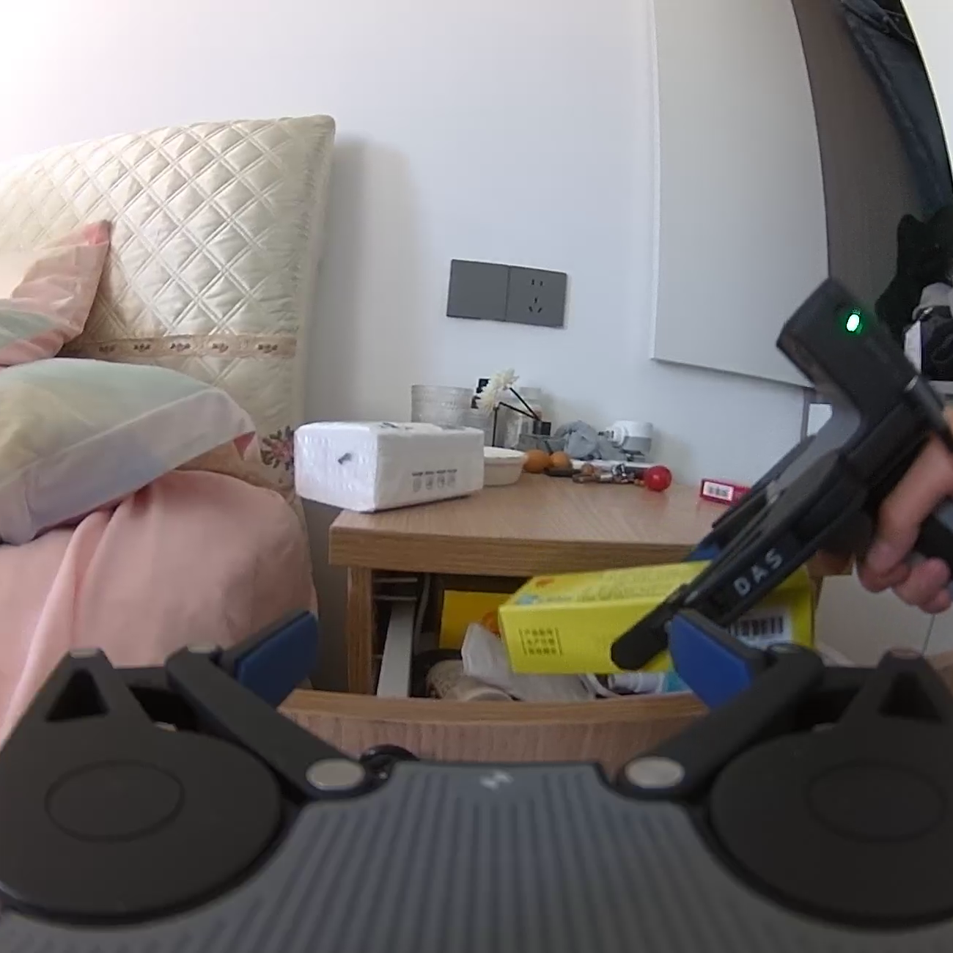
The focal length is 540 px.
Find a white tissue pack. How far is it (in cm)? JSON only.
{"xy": [363, 468], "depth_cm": 35.7}
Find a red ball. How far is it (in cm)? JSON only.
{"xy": [656, 478], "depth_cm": 58.2}
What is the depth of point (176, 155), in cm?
52.4
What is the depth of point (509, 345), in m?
0.762
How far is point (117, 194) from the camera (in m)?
0.511
